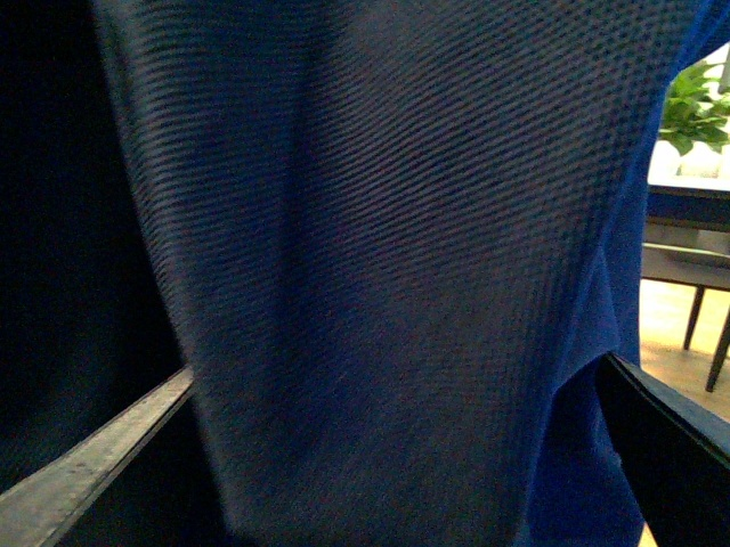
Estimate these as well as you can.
Can you tell how far the clothes near 375,229 is from the camera?
0.069 meters

Depth estimate for the spot at 464,156, please.
0.063 meters

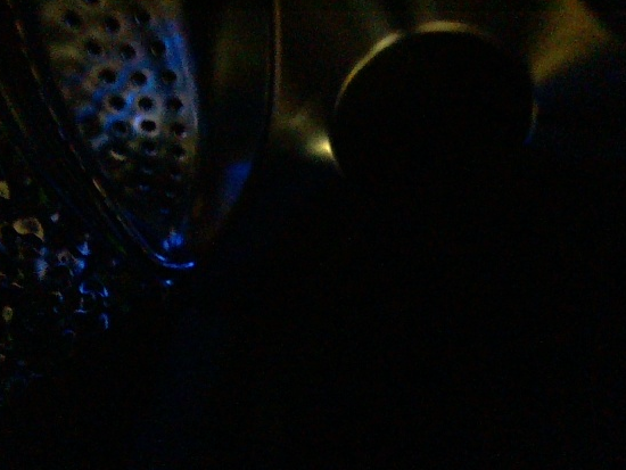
Can you tell how far the perforated steel drum near 125,98 is from the camera?
0.274 meters

Depth estimate for the spot at 38,445, please.
0.059 meters

